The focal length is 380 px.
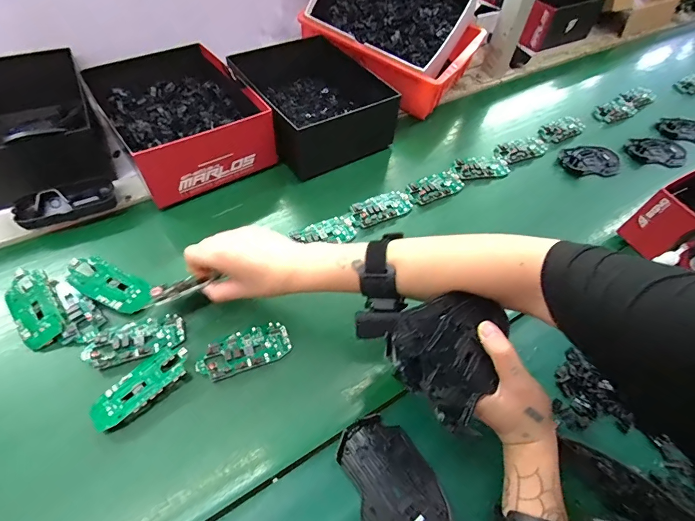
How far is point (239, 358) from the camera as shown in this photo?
15.94 inches

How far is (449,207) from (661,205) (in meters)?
0.266

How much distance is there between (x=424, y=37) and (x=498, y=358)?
0.563m

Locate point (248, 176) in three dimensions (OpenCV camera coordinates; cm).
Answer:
(-15.0, -12.8, 57.9)

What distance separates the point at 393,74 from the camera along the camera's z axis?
63.9 cm

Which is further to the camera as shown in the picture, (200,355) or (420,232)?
(420,232)

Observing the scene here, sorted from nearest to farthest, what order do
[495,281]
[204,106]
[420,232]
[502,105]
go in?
[495,281]
[420,232]
[204,106]
[502,105]

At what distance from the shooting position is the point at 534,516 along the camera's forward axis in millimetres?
292

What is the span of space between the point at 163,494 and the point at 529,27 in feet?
3.574

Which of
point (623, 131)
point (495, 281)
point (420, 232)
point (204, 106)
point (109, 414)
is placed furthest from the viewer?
point (623, 131)

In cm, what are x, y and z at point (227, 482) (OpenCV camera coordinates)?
(-10.9, 20.3, 34.6)

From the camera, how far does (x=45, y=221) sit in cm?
47.1

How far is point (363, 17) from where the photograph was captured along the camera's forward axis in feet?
2.208

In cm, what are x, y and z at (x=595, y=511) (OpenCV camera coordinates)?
(22.8, 23.1, 34.9)

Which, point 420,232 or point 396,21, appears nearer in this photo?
point 420,232

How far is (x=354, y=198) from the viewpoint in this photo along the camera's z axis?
0.616 metres

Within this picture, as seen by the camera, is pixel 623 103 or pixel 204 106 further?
pixel 623 103

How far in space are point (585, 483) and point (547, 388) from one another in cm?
9.2

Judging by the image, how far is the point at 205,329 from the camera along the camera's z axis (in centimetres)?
42.6

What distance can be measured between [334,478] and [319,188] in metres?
0.402

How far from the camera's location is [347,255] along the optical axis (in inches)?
14.81

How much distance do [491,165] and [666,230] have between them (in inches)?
9.91

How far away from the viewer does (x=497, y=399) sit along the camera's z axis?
316 mm
